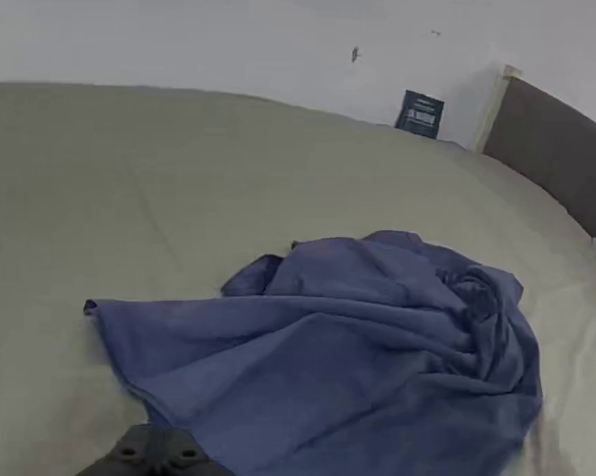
- What depth would a depth sensor at the camera report for the spot at pixel (348, 269) in metres?
= 0.403
- Quick one: how much further out is the spot at pixel (146, 37) than the spot at pixel (451, 437) in metres?
= 0.612
- Could you figure out which of the spot at pixel (312, 414) and the spot at pixel (373, 284) is farther away?
= spot at pixel (373, 284)
- Can you tell me whether the spot at pixel (132, 92) or the spot at pixel (72, 454) is closer to the camera?
= spot at pixel (72, 454)
